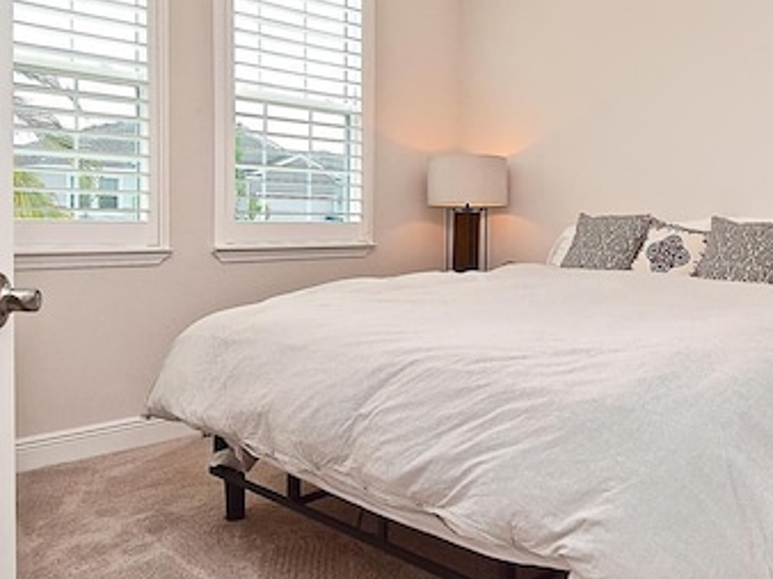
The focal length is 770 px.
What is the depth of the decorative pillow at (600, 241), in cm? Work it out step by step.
Edge pixels: (560, 265), (651, 219)
True span ~ 45.1 cm
Span in pixels = sqrt((651 - 560)**2 + (265 - 219)**2) = 102 px
Depth = focal length * true span / span in pixels = 770 * 45.1 / 102 = 340.5 cm
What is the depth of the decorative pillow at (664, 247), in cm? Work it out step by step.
Edge pixels: (641, 245), (702, 255)
True span ~ 25.9 cm
Span in pixels = sqrt((702 - 641)**2 + (255 - 245)**2) = 62 px
Depth = focal length * true span / span in pixels = 770 * 25.9 / 62 = 321.7 cm
